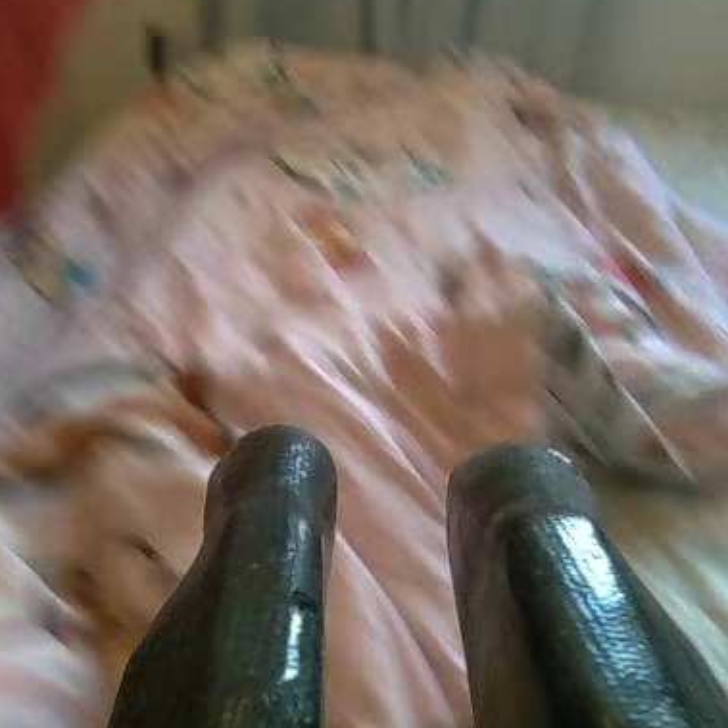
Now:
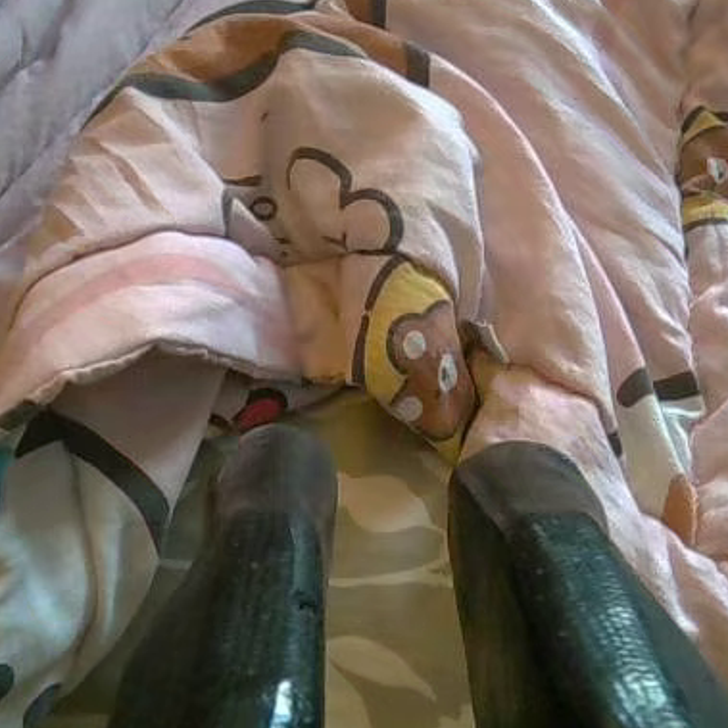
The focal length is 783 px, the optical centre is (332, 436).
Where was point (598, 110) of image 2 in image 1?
[391, 473]
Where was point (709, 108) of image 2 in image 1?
hidden
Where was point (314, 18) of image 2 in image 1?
[134, 408]
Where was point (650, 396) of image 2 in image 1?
out of view
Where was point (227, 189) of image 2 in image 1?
[42, 580]
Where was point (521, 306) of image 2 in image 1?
[327, 674]
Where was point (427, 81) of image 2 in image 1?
hidden
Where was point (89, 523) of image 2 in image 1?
out of view
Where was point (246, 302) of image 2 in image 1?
[55, 699]
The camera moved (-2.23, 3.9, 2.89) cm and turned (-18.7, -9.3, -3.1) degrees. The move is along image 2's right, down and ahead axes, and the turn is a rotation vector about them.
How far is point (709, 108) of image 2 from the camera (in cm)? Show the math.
Same point in image 1: hidden, so can't triangulate
Depth by eye: about 35.0 cm
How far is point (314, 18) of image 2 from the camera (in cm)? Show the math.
Same point in image 1: (134, 408)
Lens distortion: small
Corrected for the turn = (134, 408) rotated by (18.7, 9.3, 3.1) degrees = (266, 136)
Shift in y = 136 - 18 = 118 px
Pixels from centre = 136 - 436 = -300 px
Depth = (focal length * move down - pixels from centre * move ahead) / shift = (783 * 3.9 - (-300) * 2.89) / 118 = (3053.7 - (-867)) / 118 = 3920.7 / 118 = 33.2 cm
